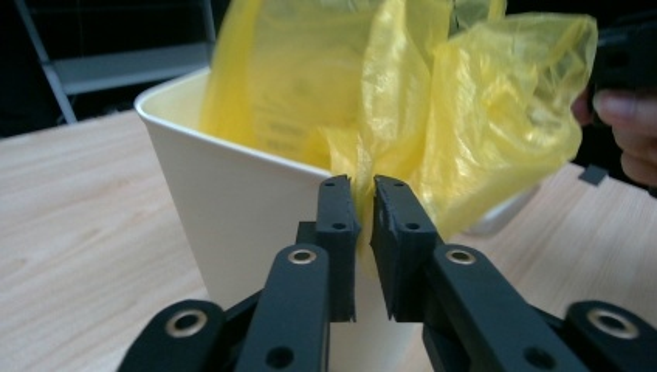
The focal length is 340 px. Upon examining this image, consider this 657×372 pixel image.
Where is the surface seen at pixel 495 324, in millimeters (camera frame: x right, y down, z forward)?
(25, 21, 50)

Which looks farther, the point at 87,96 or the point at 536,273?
the point at 87,96

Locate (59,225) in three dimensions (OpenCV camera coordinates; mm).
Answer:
(-234, 33, 289)

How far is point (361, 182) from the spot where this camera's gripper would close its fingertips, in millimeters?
11

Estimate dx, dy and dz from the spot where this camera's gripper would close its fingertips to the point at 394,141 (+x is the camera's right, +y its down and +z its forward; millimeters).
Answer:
(13, -23, 3)

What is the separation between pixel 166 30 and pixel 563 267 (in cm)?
207.6

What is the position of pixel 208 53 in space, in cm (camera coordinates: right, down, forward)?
(-67.9, -75.0, 188.1)

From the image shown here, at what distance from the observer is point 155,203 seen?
318 mm

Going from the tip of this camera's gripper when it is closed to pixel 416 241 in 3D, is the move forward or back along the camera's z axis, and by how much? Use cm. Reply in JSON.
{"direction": "back", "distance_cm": 4.1}

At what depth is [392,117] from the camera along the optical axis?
0.387ft

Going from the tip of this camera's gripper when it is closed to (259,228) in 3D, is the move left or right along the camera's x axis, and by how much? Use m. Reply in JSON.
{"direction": "left", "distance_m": 0.040}

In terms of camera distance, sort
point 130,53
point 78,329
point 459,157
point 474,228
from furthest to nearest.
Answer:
point 130,53 > point 474,228 > point 78,329 > point 459,157

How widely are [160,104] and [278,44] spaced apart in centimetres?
6.8

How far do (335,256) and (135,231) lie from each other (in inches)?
10.64

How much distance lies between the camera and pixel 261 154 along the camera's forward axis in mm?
112

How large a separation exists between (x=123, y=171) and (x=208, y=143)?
0.291m

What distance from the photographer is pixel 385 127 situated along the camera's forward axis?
4.59 inches

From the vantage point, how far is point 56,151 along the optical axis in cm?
38.4

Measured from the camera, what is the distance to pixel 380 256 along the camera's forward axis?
0.089 metres

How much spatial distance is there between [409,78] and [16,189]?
39.1 centimetres

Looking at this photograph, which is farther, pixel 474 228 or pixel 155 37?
pixel 155 37

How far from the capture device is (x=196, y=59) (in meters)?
1.850

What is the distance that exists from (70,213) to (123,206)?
0.141 feet

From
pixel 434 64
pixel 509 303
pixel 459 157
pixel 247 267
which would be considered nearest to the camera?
pixel 509 303

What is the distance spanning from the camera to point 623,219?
334 mm

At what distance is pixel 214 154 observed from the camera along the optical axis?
134mm

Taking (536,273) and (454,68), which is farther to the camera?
(536,273)
